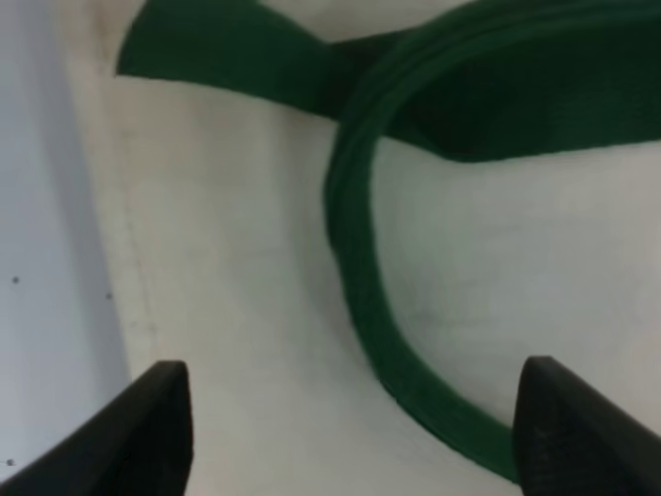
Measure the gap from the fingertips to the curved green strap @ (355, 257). 3.8 in
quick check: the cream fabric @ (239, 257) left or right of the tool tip left
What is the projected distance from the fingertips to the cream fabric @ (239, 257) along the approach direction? 3.9 in
